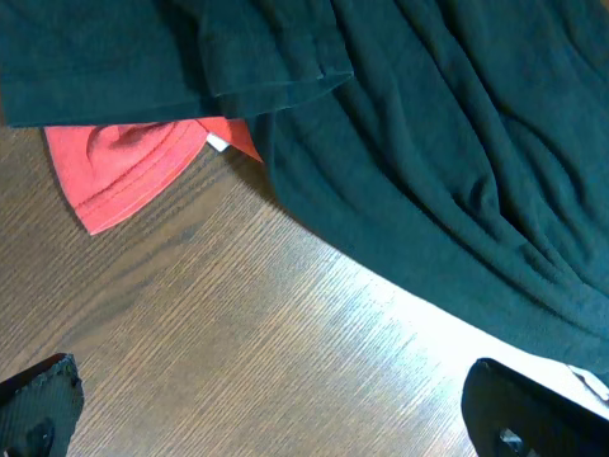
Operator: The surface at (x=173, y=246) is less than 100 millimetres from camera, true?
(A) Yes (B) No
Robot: B
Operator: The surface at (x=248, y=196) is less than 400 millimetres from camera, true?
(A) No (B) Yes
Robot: B
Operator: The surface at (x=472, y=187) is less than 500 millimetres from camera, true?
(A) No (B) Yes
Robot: B
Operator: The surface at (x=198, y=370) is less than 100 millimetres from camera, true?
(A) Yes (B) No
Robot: B
